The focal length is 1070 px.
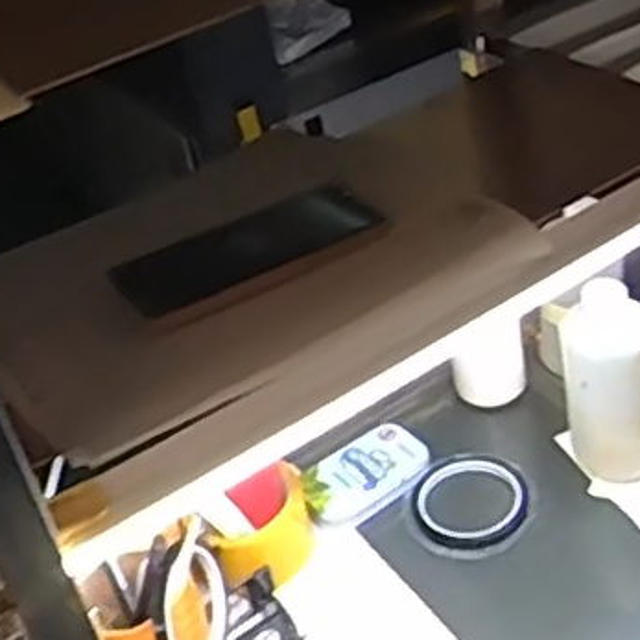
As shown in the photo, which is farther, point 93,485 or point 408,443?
point 408,443

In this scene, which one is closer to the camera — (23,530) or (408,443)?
(23,530)

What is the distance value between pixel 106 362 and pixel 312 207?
16.0cm

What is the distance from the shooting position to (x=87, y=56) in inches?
105.63

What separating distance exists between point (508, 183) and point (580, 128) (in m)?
0.104

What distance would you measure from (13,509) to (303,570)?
447 millimetres

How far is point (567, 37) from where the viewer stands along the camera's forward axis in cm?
98.7

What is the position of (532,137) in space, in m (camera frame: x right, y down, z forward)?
(0.183, -0.158, 0.906)

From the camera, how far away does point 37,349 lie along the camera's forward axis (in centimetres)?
60.4

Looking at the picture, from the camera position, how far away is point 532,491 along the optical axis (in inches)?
35.77

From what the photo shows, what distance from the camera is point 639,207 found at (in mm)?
747

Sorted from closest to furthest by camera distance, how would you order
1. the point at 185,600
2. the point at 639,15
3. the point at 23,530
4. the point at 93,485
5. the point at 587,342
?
the point at 23,530 → the point at 93,485 → the point at 185,600 → the point at 587,342 → the point at 639,15

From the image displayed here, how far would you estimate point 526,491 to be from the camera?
0.908 metres

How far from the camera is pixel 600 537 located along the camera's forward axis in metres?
0.861

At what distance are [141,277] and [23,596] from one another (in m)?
0.208

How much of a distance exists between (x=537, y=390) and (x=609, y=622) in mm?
275

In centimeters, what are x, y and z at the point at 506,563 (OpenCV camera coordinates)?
(14.7, 18.9, 85.9)

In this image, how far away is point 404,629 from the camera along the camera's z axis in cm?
83.6

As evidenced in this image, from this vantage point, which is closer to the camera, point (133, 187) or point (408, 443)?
point (408, 443)

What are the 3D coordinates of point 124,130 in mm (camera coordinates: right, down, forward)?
(-396, -386, 2145)

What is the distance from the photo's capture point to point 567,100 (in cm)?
85.8

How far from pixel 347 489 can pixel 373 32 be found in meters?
1.448

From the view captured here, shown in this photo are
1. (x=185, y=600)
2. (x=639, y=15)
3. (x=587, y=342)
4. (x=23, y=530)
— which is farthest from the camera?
(x=639, y=15)
